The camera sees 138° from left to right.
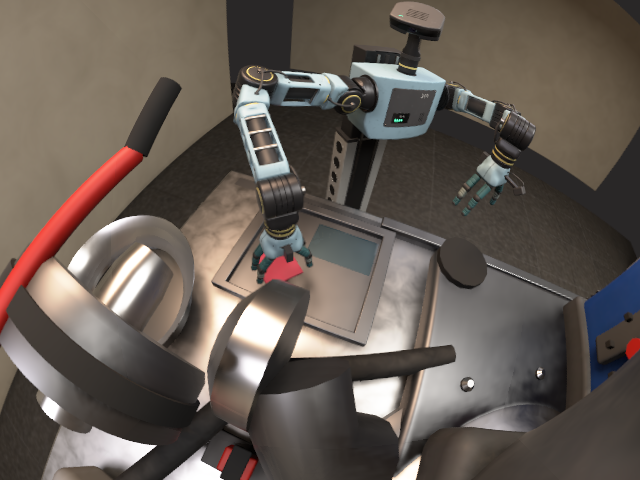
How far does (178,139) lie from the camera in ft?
7.181

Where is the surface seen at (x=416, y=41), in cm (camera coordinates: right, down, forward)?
(28.6, -58.9, 59.9)

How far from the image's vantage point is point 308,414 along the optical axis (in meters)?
0.270

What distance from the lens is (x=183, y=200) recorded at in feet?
6.386

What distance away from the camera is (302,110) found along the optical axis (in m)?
2.996

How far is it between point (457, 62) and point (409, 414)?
173.52 inches

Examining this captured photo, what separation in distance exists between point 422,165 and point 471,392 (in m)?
2.445

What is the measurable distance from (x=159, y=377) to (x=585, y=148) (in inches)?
225.78

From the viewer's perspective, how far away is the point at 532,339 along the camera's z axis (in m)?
0.534

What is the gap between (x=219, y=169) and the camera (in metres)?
2.201

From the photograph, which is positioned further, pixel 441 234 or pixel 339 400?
pixel 441 234

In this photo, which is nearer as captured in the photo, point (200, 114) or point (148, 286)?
point (148, 286)

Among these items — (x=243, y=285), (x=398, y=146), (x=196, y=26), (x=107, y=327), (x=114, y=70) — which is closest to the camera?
(x=107, y=327)

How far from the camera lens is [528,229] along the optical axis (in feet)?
7.049

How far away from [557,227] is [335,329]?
325.2 centimetres

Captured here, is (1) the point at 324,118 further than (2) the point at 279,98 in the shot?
Yes

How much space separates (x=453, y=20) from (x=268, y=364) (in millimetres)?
4445

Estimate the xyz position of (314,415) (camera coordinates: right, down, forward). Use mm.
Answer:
(-7, 210, 270)

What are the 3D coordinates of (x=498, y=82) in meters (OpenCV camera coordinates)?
(2.745, -2.422, 2.935)

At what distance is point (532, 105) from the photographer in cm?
289.6

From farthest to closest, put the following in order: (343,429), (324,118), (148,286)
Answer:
(324,118), (343,429), (148,286)

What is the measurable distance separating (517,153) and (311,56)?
14.728 ft

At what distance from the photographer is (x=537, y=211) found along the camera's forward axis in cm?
235.9
